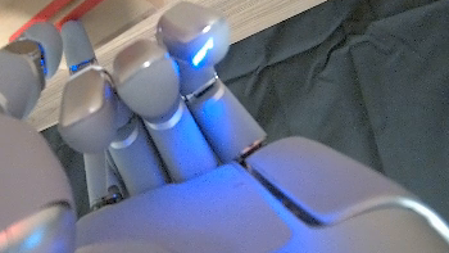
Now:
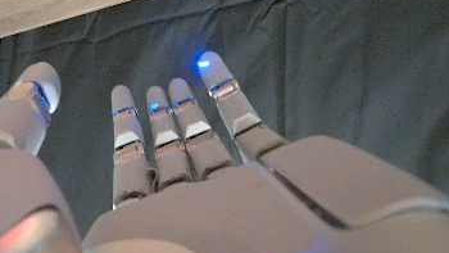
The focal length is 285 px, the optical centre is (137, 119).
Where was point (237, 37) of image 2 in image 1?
[297, 94]
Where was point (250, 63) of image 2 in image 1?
[321, 120]
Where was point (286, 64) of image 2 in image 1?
[370, 115]
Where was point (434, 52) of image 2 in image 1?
out of view
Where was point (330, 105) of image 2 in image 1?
out of view
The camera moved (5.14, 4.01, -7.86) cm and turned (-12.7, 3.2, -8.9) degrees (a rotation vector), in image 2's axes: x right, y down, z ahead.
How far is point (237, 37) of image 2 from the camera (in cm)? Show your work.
Same point in image 1: (297, 94)
Lens distortion: small, but non-square pixels can throw off triangulation
Estimated depth ~ 52.4 cm
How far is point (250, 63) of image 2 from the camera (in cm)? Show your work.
Same point in image 1: (321, 120)
Lens distortion: small, but non-square pixels can throw off triangulation
Estimated depth ~ 51.6 cm
